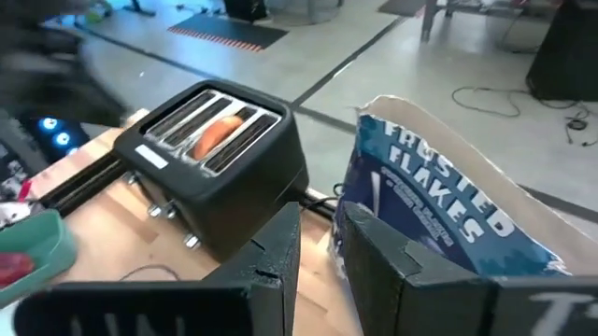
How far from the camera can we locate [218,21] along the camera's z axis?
3.751 metres

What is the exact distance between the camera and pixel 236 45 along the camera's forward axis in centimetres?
319.1

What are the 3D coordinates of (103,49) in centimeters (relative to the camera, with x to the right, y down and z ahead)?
(-228.9, -137.7, 355.8)

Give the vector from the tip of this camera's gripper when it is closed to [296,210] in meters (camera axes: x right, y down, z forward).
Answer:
(-0.011, -0.005, -0.010)

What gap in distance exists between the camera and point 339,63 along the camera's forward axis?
8.713 feet

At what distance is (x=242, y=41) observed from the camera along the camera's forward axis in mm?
3226

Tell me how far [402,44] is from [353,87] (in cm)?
81.2

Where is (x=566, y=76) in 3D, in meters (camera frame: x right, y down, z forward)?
(1.645, -0.561, 1.863)

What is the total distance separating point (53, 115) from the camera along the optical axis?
0.911 feet

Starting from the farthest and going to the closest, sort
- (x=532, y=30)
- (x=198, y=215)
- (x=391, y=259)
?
1. (x=532, y=30)
2. (x=198, y=215)
3. (x=391, y=259)

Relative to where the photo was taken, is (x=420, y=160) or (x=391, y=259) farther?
(x=420, y=160)

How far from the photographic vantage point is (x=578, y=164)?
1.606 m

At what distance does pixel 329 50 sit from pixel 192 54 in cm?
140.9

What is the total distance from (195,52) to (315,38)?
1.245 meters

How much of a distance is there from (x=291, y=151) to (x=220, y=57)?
286.5 cm

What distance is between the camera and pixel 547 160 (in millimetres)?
1650

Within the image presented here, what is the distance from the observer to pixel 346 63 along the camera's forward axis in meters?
2.656

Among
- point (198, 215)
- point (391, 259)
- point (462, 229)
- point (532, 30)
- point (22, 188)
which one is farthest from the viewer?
point (532, 30)

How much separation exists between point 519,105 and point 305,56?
1742mm

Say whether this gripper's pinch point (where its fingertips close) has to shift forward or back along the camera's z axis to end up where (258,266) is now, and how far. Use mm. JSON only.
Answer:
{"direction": "back", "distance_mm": 45}

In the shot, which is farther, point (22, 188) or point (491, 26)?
point (491, 26)

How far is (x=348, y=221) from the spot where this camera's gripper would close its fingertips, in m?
0.018

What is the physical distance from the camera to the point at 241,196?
16.55 inches

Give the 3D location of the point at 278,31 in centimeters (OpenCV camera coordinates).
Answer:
(-21.5, -147.9, 332.2)

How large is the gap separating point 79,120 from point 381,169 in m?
0.301

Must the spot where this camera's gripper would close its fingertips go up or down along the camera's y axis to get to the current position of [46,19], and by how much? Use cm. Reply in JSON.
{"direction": "up", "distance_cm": 15.2}

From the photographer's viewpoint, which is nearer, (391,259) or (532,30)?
(391,259)
